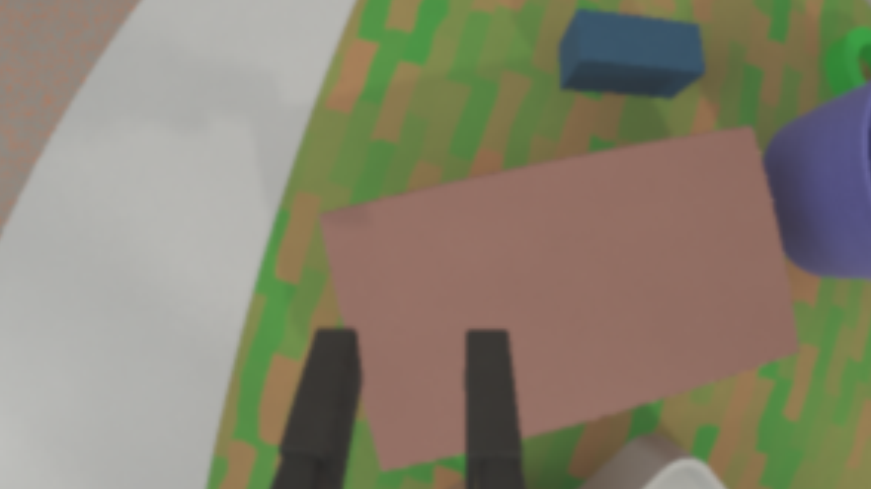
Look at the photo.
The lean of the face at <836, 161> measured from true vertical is 1°.
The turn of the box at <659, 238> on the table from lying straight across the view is 13°.
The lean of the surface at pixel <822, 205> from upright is 1°.
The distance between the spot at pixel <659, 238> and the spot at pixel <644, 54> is 84 millimetres.
